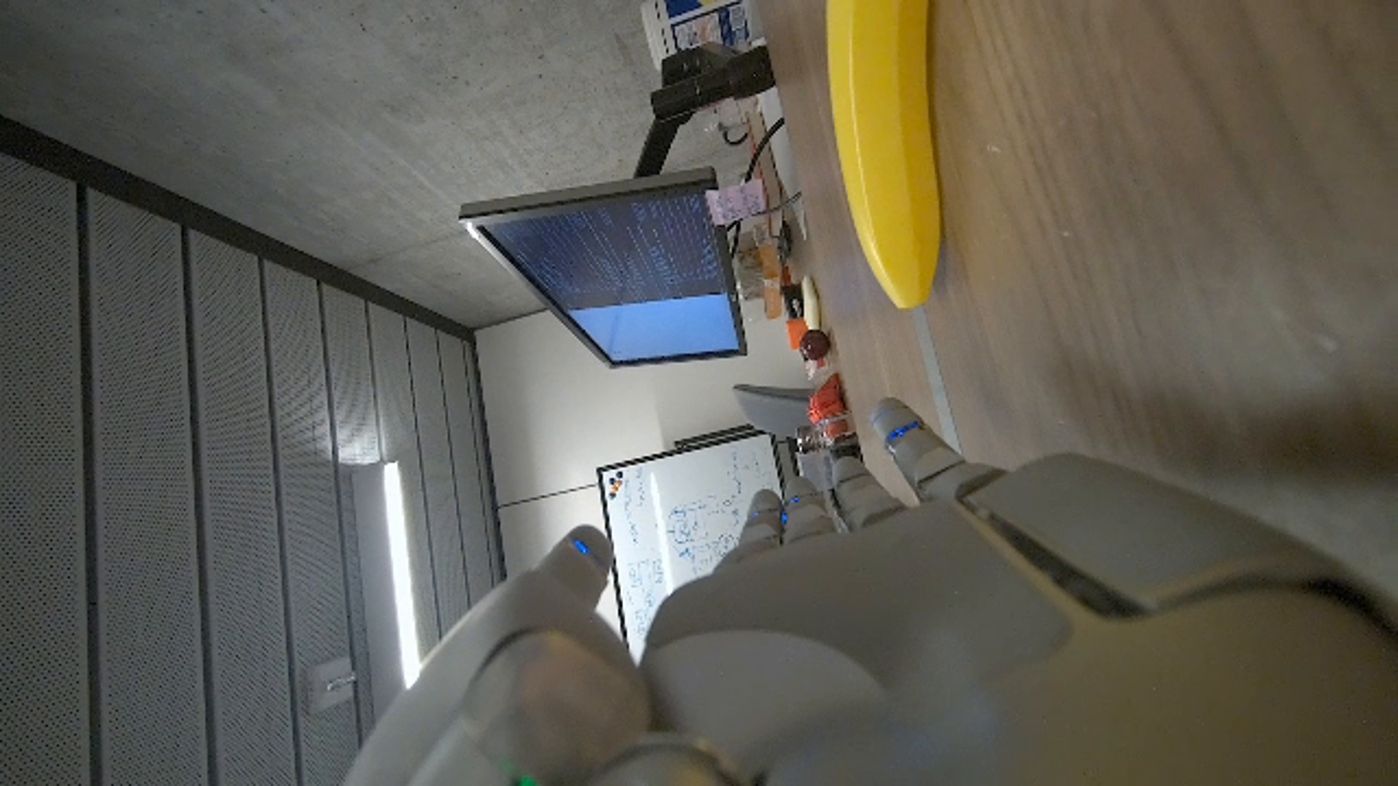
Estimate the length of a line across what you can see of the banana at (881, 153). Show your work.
True size ≈ 3.7 cm
Edges: (839, 156), (935, 151)
Apparent size = √((935 − 839)² + (156 − 151)²) = 96 px
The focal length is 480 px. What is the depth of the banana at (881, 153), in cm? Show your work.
Depth = focal length × true size ÷ apparent size = 480 × 3.7 ÷ 96 = 18.5 cm
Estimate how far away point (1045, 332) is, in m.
0.149
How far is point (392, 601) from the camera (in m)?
1.581
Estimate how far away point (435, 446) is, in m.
2.067
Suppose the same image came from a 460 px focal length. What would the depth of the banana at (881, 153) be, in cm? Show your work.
Depth = focal length × true size ÷ apparent size = 460 × 3.7 ÷ 96 = 17.7 cm
